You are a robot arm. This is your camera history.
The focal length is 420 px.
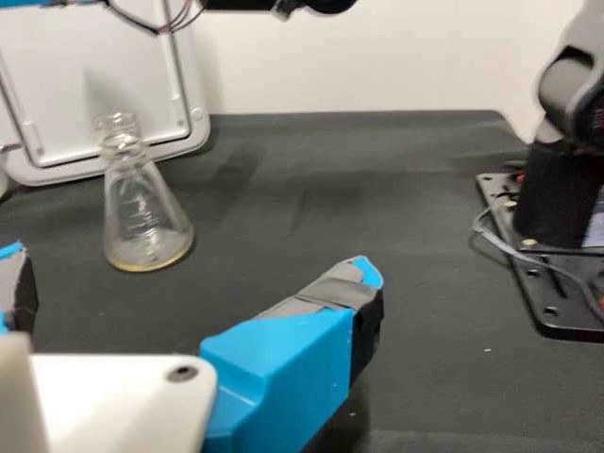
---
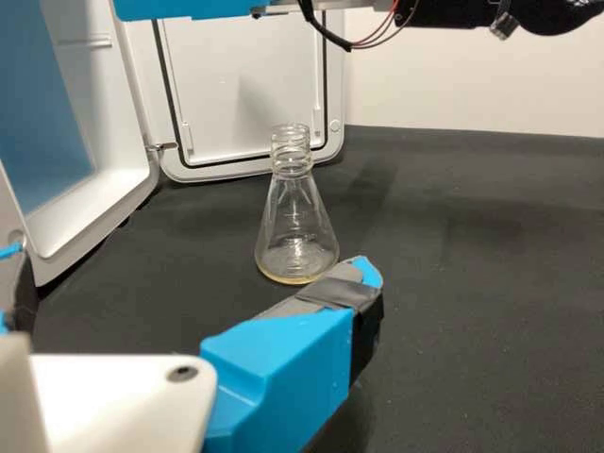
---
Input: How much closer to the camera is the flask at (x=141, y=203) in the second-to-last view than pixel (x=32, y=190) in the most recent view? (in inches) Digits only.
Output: 4.2
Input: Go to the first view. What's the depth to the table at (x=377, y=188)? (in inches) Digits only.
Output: 19.9
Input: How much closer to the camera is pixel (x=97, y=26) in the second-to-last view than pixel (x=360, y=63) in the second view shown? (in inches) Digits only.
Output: 8.8
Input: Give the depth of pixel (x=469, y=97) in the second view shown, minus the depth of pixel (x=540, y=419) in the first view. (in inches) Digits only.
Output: 18.3
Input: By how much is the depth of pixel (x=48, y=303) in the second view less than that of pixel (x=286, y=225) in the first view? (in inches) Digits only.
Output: 2.9
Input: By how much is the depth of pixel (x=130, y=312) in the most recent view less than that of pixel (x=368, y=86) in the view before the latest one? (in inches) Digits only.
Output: 15.6
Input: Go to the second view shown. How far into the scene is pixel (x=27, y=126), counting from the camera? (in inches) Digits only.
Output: 18.2
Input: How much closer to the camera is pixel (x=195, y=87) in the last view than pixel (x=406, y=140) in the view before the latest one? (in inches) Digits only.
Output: 4.5
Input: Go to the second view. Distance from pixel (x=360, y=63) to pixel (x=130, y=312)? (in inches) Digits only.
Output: 22.8
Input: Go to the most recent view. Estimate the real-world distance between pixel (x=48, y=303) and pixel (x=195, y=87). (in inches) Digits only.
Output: 11.9
